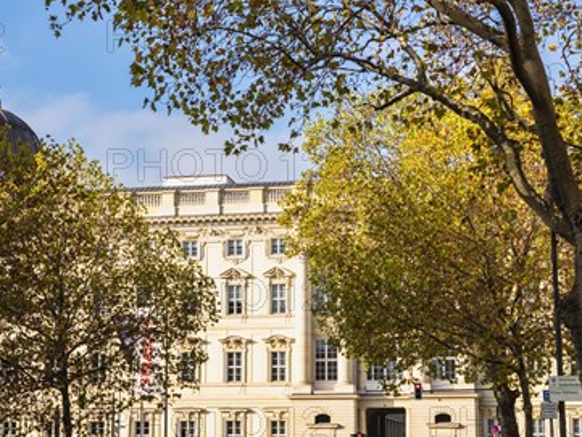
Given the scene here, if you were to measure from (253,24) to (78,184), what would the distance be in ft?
95.7

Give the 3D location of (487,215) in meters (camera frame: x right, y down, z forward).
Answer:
(6.05, -0.10, 37.52)

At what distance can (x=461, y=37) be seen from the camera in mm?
19372

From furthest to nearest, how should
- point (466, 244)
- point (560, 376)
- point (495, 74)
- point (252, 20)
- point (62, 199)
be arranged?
point (62, 199) → point (466, 244) → point (560, 376) → point (495, 74) → point (252, 20)

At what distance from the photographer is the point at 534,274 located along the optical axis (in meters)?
37.4

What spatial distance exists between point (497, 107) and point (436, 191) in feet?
71.0

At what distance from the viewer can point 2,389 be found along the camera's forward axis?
43673mm

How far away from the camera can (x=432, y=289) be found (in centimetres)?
3709

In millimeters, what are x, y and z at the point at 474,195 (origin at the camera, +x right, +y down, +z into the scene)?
(5606, -690, 37221)

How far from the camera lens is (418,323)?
38.1m

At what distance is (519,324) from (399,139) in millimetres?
9483

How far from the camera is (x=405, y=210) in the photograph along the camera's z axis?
37.9 m

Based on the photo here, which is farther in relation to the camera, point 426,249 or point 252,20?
point 426,249

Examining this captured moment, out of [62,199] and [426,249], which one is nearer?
[426,249]

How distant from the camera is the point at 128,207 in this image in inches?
1864

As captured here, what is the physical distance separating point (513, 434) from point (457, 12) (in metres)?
26.9

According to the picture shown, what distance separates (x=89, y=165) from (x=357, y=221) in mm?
10674

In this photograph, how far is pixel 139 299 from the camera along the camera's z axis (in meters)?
46.1

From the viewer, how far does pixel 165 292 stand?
1844 inches

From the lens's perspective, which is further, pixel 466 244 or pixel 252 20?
pixel 466 244

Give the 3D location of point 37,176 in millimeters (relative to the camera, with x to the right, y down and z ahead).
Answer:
(-8249, -1366, 39445)

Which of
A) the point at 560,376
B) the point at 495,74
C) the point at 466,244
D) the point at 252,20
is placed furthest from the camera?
the point at 466,244

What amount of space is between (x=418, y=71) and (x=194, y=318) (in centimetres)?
3363
